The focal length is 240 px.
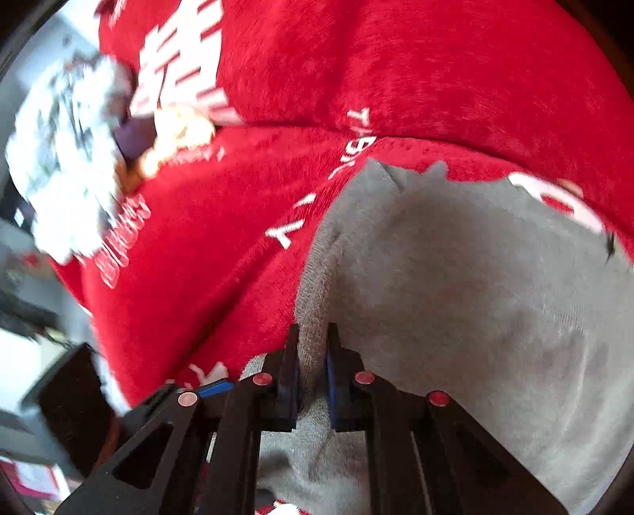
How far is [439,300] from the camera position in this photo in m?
0.118

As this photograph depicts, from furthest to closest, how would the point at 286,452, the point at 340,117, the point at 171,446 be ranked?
the point at 340,117
the point at 286,452
the point at 171,446

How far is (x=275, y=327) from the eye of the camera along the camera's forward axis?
0.160m

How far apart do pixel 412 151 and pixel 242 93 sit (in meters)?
0.241

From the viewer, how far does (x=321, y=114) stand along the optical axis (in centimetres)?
26.1

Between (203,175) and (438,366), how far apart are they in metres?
0.331

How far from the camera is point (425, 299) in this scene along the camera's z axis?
121mm

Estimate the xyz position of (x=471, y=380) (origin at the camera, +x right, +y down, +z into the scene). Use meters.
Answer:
(0.082, 0.056, 0.096)

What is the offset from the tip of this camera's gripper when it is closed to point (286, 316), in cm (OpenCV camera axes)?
(-1.8, -0.6, 3.2)

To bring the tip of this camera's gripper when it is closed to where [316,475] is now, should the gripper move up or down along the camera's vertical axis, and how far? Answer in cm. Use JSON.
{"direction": "down", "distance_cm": 6.5}

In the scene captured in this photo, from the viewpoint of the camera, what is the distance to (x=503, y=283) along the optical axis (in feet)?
0.366

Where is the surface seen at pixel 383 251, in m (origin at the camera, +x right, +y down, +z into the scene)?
(0.042, -0.011, 0.138)

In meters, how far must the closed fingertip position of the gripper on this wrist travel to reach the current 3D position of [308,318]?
0.020

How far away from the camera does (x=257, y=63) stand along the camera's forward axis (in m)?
0.207

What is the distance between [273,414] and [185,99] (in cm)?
46.6

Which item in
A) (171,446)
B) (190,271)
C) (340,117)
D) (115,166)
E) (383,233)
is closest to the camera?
(171,446)

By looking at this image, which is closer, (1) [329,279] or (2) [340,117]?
(1) [329,279]

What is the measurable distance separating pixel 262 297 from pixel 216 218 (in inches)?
4.68

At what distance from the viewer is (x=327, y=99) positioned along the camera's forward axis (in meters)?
0.242

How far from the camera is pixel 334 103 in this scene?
242 mm

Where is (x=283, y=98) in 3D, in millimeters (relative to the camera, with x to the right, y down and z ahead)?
(-37, -222, 256)

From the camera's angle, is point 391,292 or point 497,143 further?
point 497,143

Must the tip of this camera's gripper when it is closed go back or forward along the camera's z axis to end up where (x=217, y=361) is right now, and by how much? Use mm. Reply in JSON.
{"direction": "forward", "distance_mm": 36}

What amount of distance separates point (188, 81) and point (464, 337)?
454 millimetres

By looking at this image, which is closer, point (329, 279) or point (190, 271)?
point (329, 279)

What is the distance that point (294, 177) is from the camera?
9.59 inches

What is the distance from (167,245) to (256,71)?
238mm
